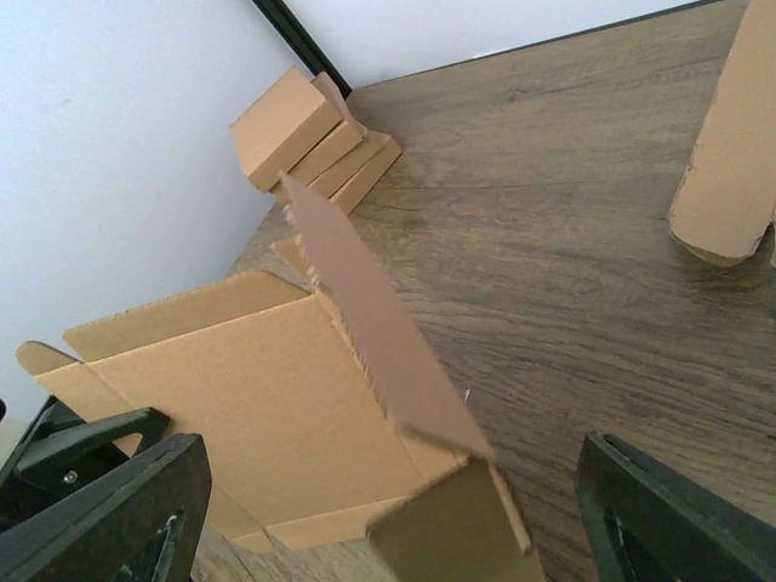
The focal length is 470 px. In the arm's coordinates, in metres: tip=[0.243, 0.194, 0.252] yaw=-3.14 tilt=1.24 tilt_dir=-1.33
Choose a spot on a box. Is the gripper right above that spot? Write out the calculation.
Box: at (327, 411)
Going straight down, the gripper lands: below the image
Offset right in the image ≈ -0.114 m
Offset up in the image ≈ 0.087 m
Image right, in the arm's axes = (cos(yaw), sin(yaw)) = (cos(-3.14), sin(-3.14)) = (-1.000, -0.002)
Image up, in the arm's axes = (-sin(yaw), cos(yaw)) = (0.002, -1.000)
Move = offset right · image right + offset up · image up = -0.114 · (-1.000, -0.002) + 0.087 · (0.002, -1.000) = (0.114, -0.087) m
New position = tip + move = (0.243, 0.194) + (0.114, -0.087) = (0.357, 0.107) m
Distance to move = √(0.114² + (-0.087)²) = 0.143 m
Lined up (within 0.02 m)? 0.143 ≥ 0.02, so no
